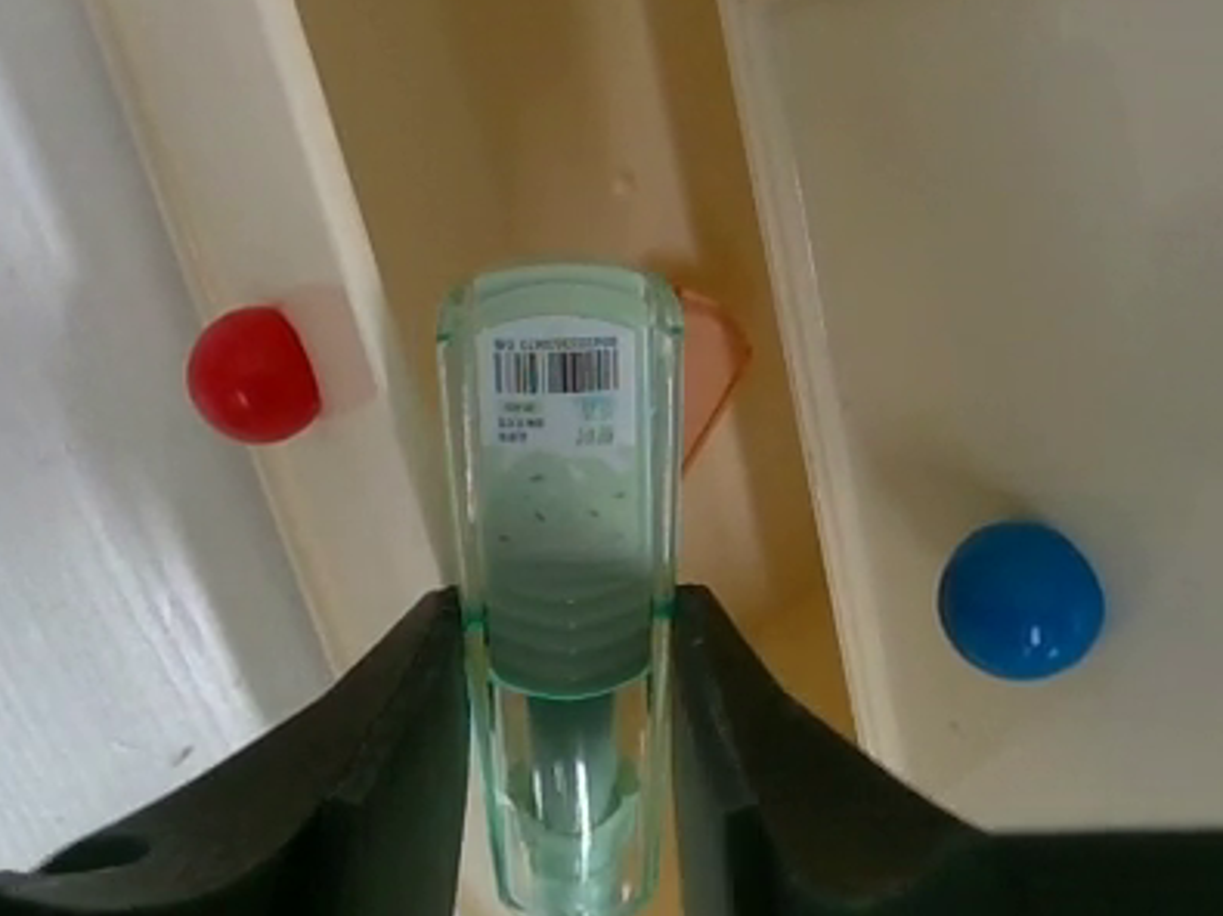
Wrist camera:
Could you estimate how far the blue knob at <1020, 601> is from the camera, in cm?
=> roughly 14.2 centimeters
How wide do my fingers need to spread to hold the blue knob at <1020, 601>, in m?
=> roughly 0.019 meters
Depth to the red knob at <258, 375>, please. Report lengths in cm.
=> roughly 16.2 centimeters
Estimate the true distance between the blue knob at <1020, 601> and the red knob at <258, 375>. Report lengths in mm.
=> roughly 100 millimeters
